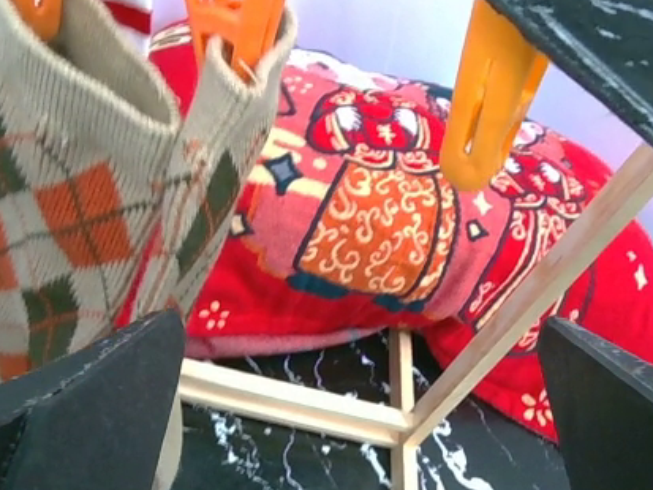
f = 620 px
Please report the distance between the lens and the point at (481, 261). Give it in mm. 510 millimeters
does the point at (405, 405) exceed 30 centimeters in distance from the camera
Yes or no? Yes
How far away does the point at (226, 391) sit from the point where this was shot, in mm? 459 millimeters
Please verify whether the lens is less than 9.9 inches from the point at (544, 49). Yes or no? Yes
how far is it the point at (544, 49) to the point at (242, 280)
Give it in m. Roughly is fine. 0.38 meters
